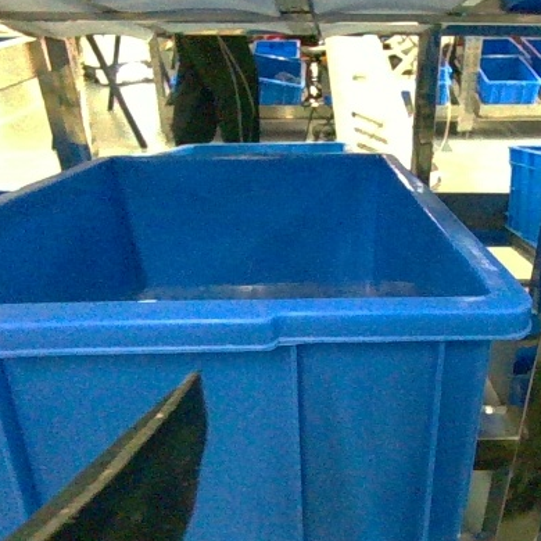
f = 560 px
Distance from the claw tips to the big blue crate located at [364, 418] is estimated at 7 in.
